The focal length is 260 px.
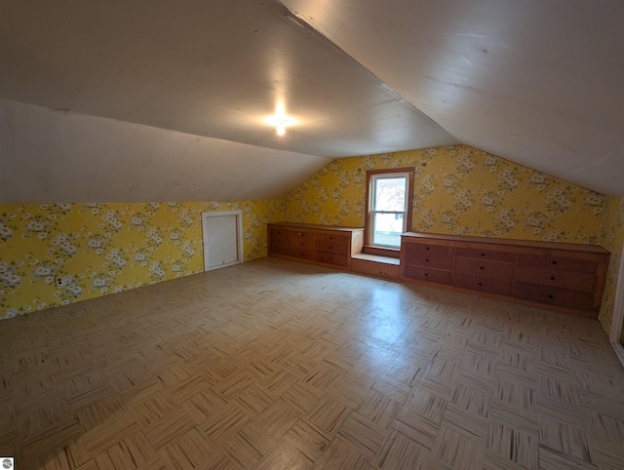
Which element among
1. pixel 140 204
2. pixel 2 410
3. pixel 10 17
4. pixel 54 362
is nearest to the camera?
pixel 10 17

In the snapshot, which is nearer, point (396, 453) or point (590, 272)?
point (396, 453)

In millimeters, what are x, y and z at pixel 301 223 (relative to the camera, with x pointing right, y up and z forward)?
(-228, 249, 5820)

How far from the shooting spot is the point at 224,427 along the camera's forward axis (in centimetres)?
158

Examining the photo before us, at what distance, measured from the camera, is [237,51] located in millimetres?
1320

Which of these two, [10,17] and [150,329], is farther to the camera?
[150,329]

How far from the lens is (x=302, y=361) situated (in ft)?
7.18

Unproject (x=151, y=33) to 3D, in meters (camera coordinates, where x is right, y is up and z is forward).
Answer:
(-0.71, 0.90, 1.17)

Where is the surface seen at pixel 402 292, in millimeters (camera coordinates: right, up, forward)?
(1278, -808, 3711)

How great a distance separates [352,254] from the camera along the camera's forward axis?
4.73 metres

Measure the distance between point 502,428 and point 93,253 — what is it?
4.63 m

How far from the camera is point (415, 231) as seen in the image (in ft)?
14.3

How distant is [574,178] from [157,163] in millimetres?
4771

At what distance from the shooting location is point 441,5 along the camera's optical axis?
0.69 meters

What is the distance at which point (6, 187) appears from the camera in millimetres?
2648

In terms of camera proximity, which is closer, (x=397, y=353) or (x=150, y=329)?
(x=397, y=353)

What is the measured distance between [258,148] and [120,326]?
2.82 metres

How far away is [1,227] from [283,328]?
3.28m

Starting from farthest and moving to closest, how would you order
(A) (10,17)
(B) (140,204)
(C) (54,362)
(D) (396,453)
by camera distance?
(B) (140,204) → (C) (54,362) → (D) (396,453) → (A) (10,17)

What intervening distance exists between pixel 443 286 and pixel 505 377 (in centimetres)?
187

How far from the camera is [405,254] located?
4.07 meters

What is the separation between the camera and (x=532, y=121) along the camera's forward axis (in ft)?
4.80

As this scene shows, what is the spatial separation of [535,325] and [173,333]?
377cm
